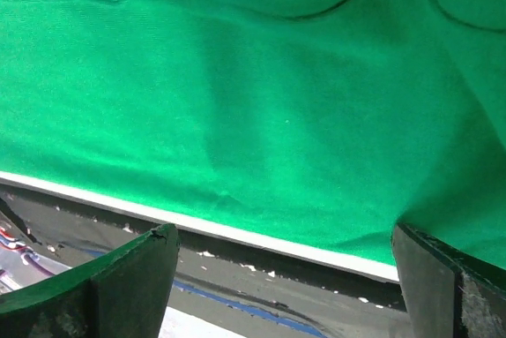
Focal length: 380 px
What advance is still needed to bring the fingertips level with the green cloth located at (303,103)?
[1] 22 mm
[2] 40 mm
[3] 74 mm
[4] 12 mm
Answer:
[1] 22 mm
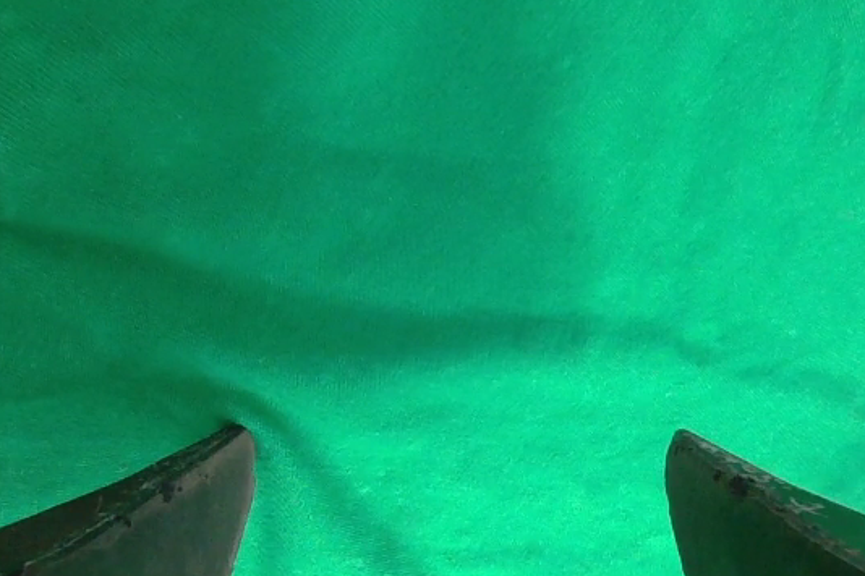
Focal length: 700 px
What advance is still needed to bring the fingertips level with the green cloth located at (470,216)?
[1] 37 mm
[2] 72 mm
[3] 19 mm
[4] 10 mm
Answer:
[1] 37 mm
